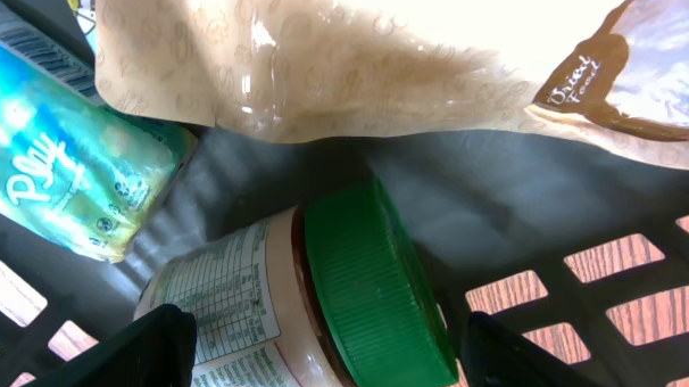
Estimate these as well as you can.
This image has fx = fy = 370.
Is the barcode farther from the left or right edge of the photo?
Right.
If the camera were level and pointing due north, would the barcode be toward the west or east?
West.
